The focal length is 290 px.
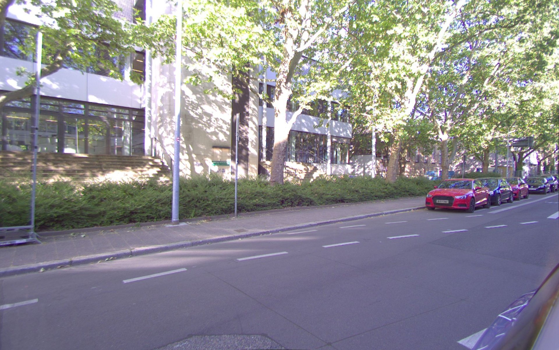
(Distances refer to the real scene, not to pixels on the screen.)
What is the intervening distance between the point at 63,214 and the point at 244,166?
12989 millimetres

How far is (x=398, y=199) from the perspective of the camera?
15.7 m

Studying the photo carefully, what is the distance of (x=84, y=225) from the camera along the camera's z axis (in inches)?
271

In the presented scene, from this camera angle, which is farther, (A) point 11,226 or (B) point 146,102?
(B) point 146,102

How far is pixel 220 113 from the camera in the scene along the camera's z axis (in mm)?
18042

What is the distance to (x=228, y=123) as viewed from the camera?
18.4 meters

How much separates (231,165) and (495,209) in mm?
13946

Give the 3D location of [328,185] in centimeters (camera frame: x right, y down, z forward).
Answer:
(245, 63, 1336)

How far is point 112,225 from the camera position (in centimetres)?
715

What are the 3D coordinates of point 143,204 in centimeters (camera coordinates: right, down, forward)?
(-360, 87, 791)

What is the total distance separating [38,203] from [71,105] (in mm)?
18261

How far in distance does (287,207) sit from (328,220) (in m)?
1.97

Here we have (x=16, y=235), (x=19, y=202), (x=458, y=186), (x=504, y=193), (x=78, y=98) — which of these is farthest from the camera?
(x=78, y=98)

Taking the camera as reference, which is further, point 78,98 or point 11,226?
point 78,98

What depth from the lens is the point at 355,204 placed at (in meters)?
13.4

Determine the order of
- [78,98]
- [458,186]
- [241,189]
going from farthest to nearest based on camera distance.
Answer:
[78,98], [458,186], [241,189]

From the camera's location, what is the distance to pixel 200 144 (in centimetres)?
1716

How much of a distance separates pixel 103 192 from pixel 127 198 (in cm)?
62

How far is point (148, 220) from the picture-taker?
7.79m

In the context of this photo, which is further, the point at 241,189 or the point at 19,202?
the point at 241,189

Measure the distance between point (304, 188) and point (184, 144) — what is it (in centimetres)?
765

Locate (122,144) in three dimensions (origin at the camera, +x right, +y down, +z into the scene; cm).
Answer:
(-1052, -179, 1987)

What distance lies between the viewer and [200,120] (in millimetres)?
17175
